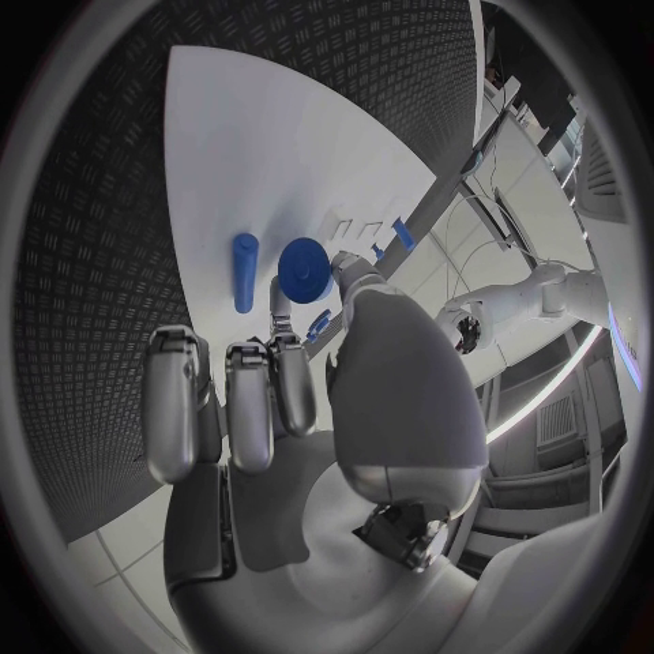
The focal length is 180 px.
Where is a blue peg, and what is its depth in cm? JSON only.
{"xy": [245, 270], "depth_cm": 9.5}
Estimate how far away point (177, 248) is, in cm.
6.7
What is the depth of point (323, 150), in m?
0.09
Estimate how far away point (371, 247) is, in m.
0.28
